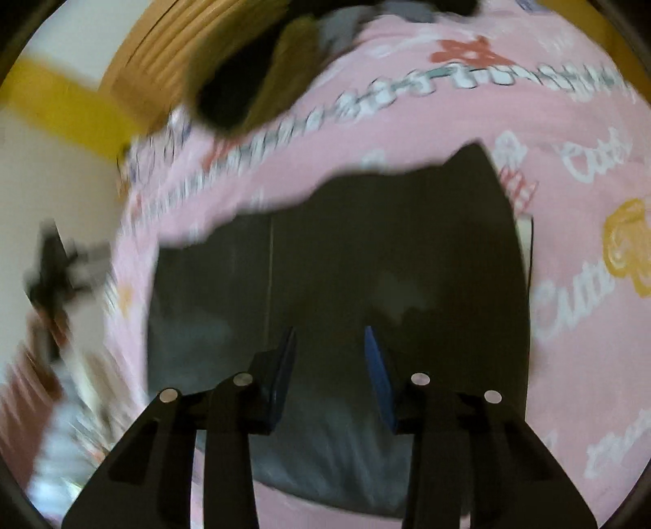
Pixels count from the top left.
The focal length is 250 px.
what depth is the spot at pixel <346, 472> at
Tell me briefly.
The spot at pixel <346, 472> lies at roughly 21.3 cm from the camera.
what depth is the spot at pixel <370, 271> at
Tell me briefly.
The spot at pixel <370, 271> lies at roughly 25.3 cm from the camera.
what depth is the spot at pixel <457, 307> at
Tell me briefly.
The spot at pixel <457, 307> lies at roughly 20.4 cm from the camera.
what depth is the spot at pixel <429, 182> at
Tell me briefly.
The spot at pixel <429, 182> lies at roughly 24.4 cm from the camera.
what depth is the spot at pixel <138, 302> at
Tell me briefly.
The spot at pixel <138, 302> lies at roughly 58.2 cm from the camera.
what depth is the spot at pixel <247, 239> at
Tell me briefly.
The spot at pixel <247, 239> lies at roughly 35.7 cm from the camera.
